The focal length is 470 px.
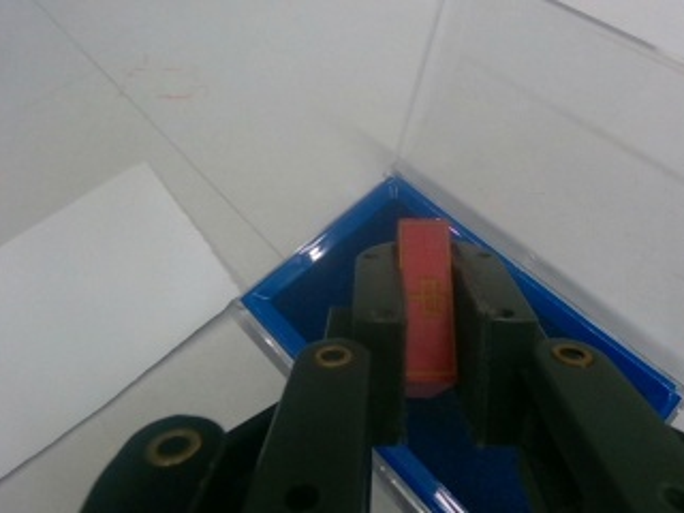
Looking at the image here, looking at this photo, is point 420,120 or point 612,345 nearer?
point 612,345

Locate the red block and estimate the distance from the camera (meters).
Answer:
[426, 298], 0.093 meters

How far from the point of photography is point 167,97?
0.267m

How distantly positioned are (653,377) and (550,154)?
11.3cm

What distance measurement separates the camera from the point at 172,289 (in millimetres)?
202

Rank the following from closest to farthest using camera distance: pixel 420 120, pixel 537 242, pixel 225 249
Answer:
1. pixel 537 242
2. pixel 225 249
3. pixel 420 120

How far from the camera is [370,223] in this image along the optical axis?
0.188 metres

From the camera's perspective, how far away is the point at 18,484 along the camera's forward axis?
0.567ft

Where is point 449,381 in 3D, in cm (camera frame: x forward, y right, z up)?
(8.7, 2.1, -2.4)

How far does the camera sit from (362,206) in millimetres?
191

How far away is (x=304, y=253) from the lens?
0.184 meters

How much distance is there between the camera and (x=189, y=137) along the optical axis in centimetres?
24.9

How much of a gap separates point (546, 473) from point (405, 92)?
0.711ft

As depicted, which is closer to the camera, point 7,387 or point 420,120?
point 7,387

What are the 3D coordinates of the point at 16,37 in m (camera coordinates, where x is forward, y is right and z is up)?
(0.313, -0.206, 0.140)

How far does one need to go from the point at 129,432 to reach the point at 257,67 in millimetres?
199

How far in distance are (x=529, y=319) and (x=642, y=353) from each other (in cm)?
12.3

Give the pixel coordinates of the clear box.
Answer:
(612,353)

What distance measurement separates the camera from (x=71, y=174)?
24.7cm
